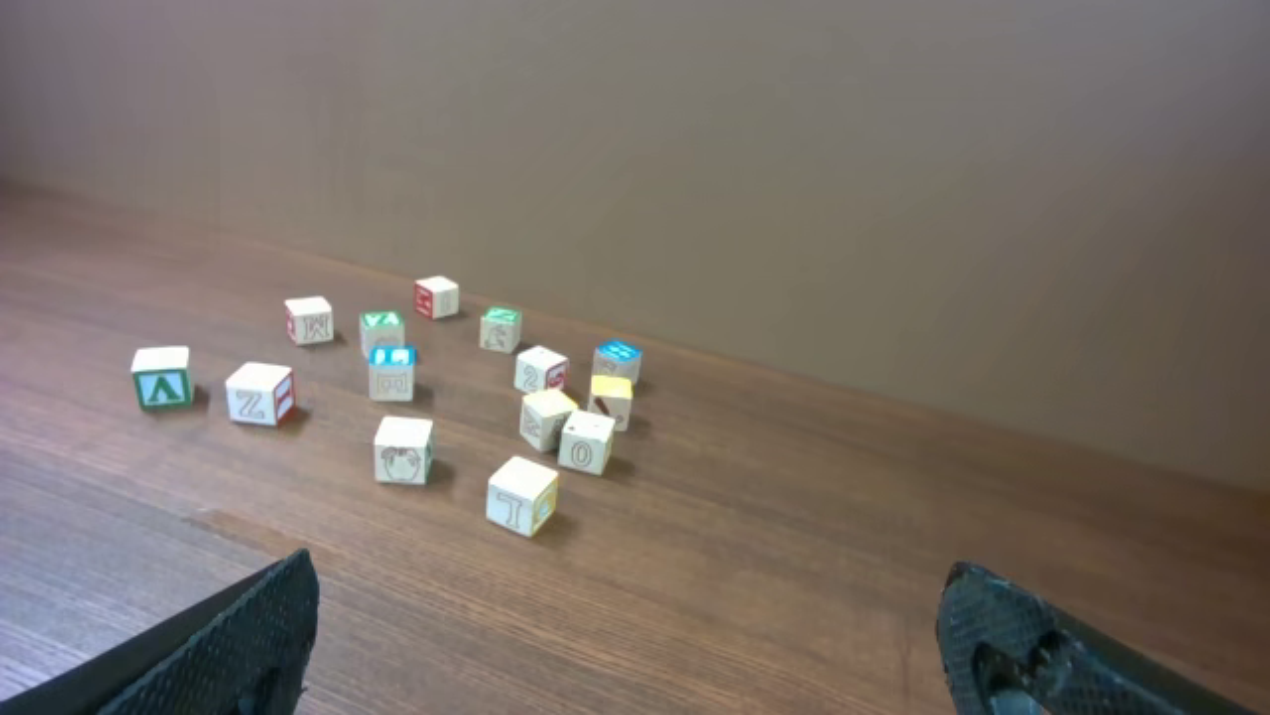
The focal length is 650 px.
<question>In this image, is the cream oval-marked cube at (518,499) narrower than 8 cm? True or false?</question>
<answer>True.</answer>
<question>Can you estimate how far the cream oval-marked cube at (518,499) is from the small wooden cube at (161,364), in centimeters? No need to be exact. Leave out the unit.</question>
<answer>26</answer>
<question>I want to know how far the cream oval-marked cube at (518,499) is from the camera. (Unit: centimeters) No need to be exact. Leave out the unit.</question>
<answer>36</answer>
